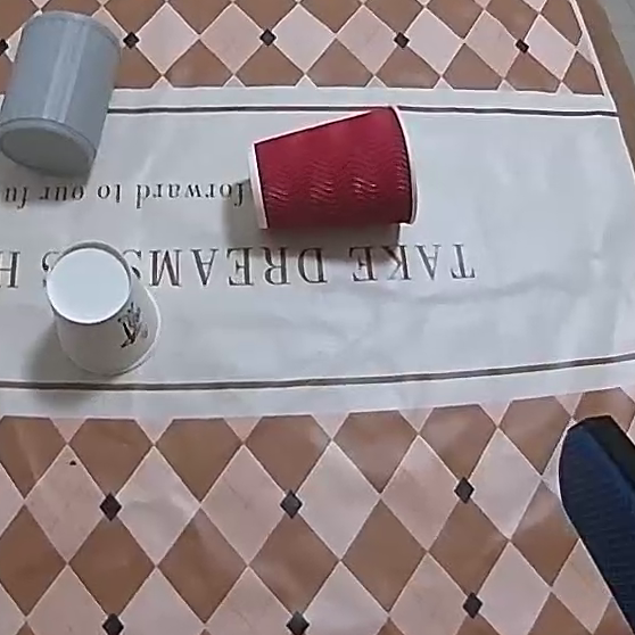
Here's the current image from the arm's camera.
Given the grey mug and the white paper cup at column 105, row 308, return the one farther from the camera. The grey mug is the farther one.
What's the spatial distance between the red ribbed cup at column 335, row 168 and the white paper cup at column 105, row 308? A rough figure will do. They're about 7 in apart.
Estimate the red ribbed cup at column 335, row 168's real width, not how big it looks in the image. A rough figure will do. Roughly 3 in.
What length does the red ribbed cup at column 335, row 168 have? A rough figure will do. I'd guess 4 in.
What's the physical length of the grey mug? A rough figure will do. around 5 in
